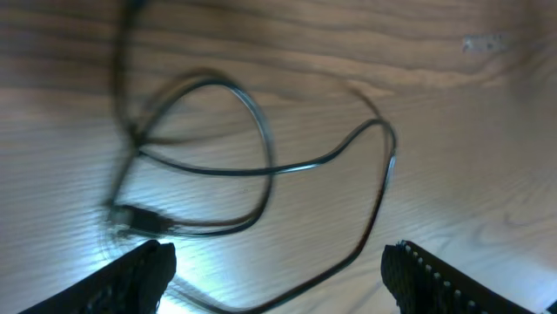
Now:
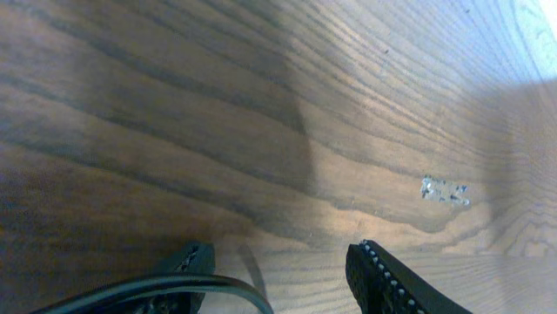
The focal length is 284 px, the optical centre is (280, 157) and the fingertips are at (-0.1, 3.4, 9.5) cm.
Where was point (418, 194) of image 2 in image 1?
[460, 51]
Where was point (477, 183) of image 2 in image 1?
[514, 29]
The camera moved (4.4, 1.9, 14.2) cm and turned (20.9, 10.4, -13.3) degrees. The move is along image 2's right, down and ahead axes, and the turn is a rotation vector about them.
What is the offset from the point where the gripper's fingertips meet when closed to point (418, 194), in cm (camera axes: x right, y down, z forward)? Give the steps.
Same point in image 1: (460, 51)
Lens distortion: small, but the shift is too small to rely on once the turn is undone
Depth by eye: about 18.7 cm
Right of the camera = (x - centre x) * depth / focal length = (418 - 280) * 18.7 / 284 = 9.1 cm
Down from the camera = (y - centre y) * depth / focal length = (194 - 157) * 18.7 / 284 = 2.4 cm
From the fingertips = (right, down, depth) - fingertips = (9.1, 2.4, 18.7) - (-0.1, 3.4, 9.5) = (9.2, -1.0, 9.2) cm
Between the fingers? no
